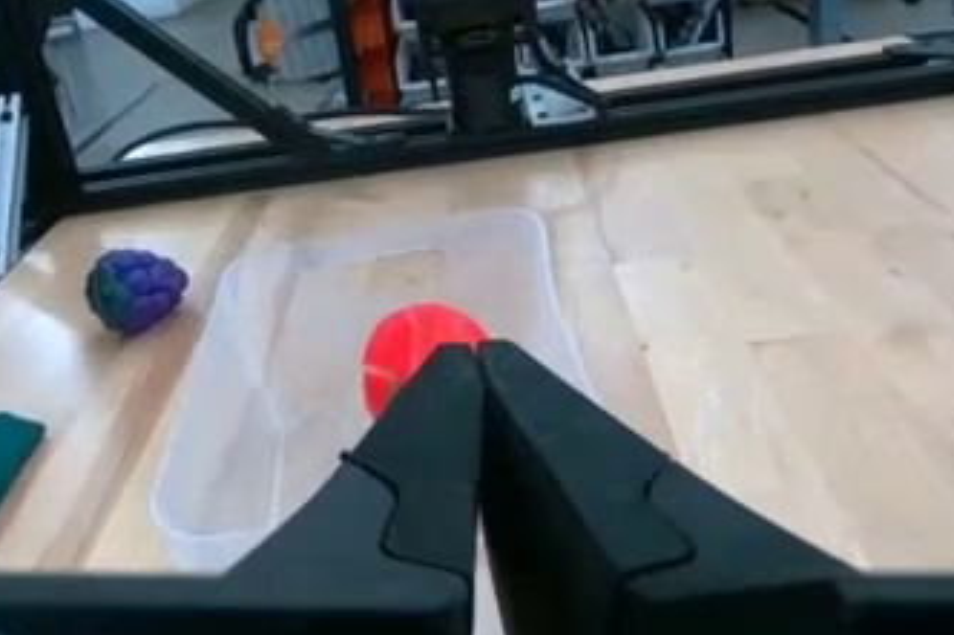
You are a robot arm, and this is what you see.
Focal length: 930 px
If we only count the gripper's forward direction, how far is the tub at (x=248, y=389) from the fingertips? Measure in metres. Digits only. 0.305
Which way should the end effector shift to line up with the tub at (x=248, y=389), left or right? left
